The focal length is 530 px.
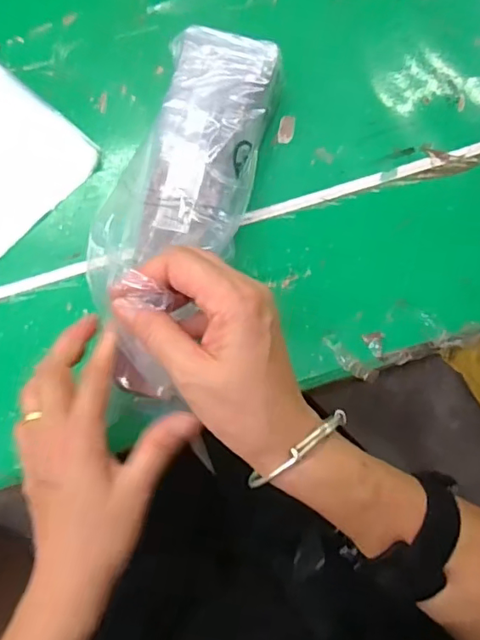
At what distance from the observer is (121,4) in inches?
19.97

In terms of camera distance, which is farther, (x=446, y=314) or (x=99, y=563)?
(x=446, y=314)

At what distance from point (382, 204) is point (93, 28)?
1.060 feet

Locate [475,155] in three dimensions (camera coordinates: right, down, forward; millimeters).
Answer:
(207, -145, 452)

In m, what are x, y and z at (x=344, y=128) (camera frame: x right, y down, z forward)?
(0.094, -0.172, 0.467)

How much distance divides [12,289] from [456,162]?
0.400 meters

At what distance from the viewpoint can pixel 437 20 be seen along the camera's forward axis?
18.90 inches

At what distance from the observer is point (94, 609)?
303 millimetres

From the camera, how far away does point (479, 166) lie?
1.479ft

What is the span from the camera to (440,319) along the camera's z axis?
0.427m

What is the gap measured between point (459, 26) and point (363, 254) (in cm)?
24.1

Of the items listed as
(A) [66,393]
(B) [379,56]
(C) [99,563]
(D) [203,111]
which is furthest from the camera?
(B) [379,56]

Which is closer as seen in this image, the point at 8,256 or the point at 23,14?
the point at 8,256

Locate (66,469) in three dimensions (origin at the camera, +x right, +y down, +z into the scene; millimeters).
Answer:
(-104, 90, 323)

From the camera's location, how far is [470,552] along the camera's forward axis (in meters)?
0.277

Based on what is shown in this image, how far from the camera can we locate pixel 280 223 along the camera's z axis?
45.2 cm

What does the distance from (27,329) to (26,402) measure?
0.112 metres

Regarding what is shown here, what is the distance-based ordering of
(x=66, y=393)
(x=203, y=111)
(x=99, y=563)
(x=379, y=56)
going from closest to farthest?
1. (x=99, y=563)
2. (x=66, y=393)
3. (x=203, y=111)
4. (x=379, y=56)

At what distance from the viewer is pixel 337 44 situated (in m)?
0.482

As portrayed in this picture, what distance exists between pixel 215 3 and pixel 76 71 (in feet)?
0.480

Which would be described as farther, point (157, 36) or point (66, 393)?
point (157, 36)

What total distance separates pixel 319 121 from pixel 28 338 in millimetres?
315

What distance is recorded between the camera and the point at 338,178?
1.491 ft
